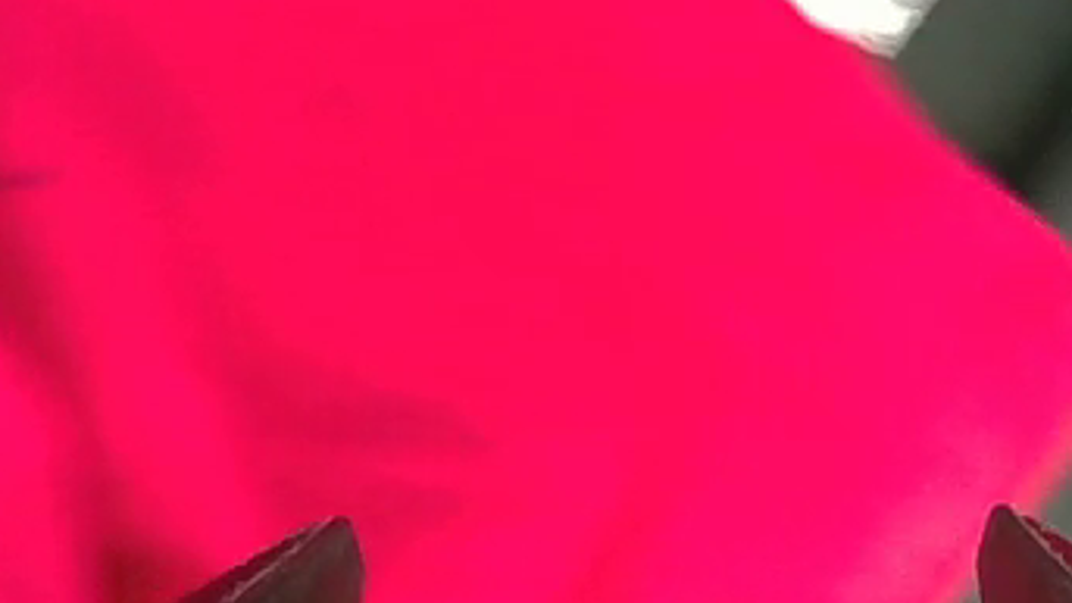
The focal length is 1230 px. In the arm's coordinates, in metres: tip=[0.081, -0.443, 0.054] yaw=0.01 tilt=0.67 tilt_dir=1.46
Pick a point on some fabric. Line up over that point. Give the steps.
Fabric: at (226, 123)
Going straight down, the gripper lands at: (642, 462)
Error right in the picture: about -0.057 m
Error up in the picture: about 0.052 m
Picture right, in the arm's axes = (cos(yaw), sin(yaw)) = (cos(0.01), sin(0.01)) = (1.000, 0.010)
Picture up, in the arm's axes = (-sin(yaw), cos(yaw)) = (-0.010, 1.000)
Move = error right * picture right + error up * picture up = -0.057 * (1.000, 0.010) + 0.052 * (-0.010, 1.000) = (-0.058, 0.051) m
Goal = tip + move = (0.081, -0.443) + (-0.058, 0.051) = (0.023, -0.392) m
Length of the move = sqrt((-0.058)^2 + 0.051^2) = 0.077 m
Already lined up (within 0.02 m)? 0.077 >= 0.02, so no
